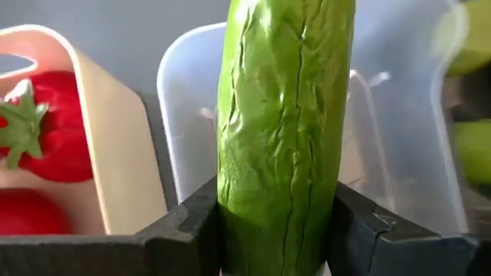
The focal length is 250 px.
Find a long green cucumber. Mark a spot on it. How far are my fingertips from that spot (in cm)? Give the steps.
Where the fingertips would meet: at (270, 184), depth ≈ 11.0 cm
Long green cucumber: at (284, 115), depth ≈ 6.4 cm
Forward = object depth − fingertip depth = 6.4 − 11.0 = -4.6 cm
Right of the fingertips ≈ -0.1 cm
Down from the fingertips ≈ -2.6 cm
Straight-line distance = √(forward² + right² + down²) = √((-4.6)² + (-0.1)² + (-2.6)²) = 5.3 cm
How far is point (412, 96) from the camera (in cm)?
16.1
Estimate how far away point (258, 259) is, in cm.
7.1
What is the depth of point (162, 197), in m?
0.184
